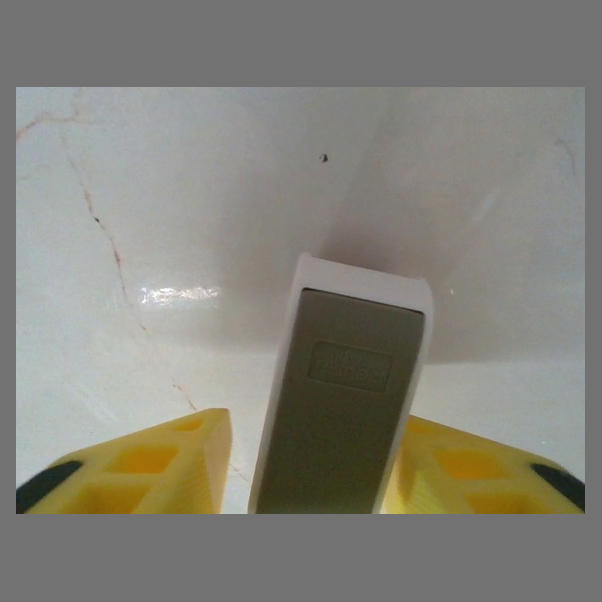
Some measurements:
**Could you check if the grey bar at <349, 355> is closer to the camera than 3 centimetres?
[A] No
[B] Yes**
A

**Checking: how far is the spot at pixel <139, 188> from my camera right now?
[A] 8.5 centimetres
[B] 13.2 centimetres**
A

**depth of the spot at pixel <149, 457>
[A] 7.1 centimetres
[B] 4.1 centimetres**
A

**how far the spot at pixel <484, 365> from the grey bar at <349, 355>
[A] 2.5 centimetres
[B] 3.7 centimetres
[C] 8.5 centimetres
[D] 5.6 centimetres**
D

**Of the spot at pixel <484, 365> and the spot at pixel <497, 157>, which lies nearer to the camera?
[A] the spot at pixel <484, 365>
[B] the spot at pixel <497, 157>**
B

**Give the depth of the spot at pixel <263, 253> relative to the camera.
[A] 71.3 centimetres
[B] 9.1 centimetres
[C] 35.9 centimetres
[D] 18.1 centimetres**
B

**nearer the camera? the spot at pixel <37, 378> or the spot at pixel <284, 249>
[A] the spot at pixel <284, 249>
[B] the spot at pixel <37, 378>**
A

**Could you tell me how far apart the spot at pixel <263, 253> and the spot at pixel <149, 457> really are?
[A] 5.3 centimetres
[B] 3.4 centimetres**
A

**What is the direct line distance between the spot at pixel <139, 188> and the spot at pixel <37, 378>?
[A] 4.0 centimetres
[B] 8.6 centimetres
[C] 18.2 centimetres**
B

